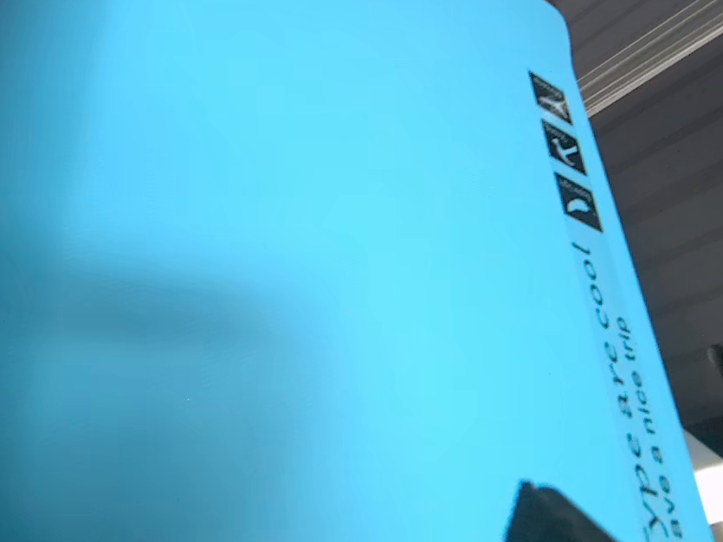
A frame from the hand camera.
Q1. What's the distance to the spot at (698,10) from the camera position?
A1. 804 mm

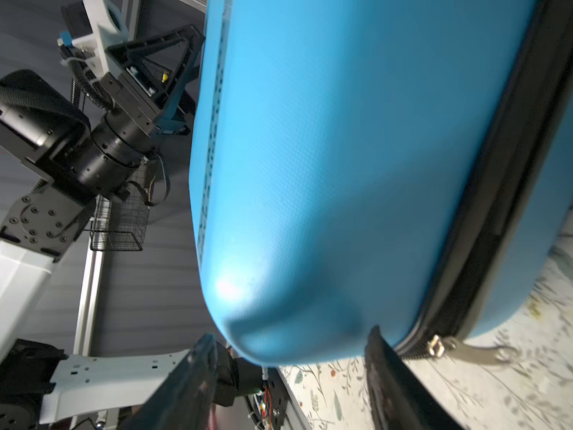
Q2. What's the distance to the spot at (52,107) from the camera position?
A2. 246 mm

